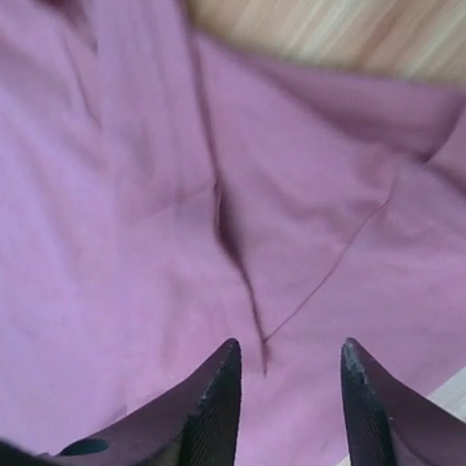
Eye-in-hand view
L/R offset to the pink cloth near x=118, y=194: 8.4 centimeters left.
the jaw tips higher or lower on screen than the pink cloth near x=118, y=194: Lower.
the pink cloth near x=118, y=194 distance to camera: 24.6 centimeters.
